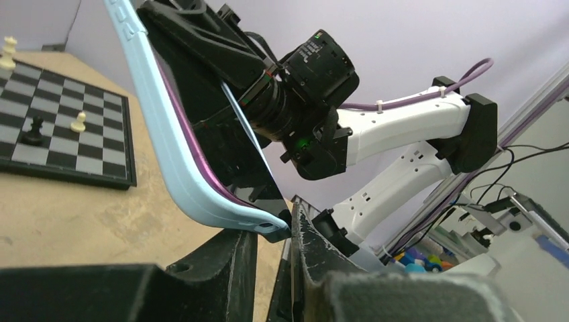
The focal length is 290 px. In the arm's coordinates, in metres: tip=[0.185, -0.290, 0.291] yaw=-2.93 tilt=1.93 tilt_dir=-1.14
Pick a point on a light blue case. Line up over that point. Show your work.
Light blue case: at (202, 204)
Where the gripper would land: below the image
Offset right in the image: about -0.035 m
Offset up in the image: about -0.050 m (as if seen from straight overhead; perspective puts the point's pixel above the landing spot)
Image right, in the arm's axes = (cos(yaw), sin(yaw)) = (cos(-2.93), sin(-2.93)) = (-0.978, -0.210)
Image up, in the arm's axes = (-sin(yaw), cos(yaw)) = (0.210, -0.978)
Move = offset right * image right + offset up * image up = -0.035 * (-0.978, -0.210) + (-0.050) * (0.210, -0.978) = (0.024, 0.056) m
Target = tip + move = (0.185, -0.290) + (0.024, 0.056) = (0.209, -0.234) m
Distance to move = sqrt(0.024^2 + 0.056^2) = 0.061 m
Lined up already (within 0.02 m)? 0.061 >= 0.02, so no
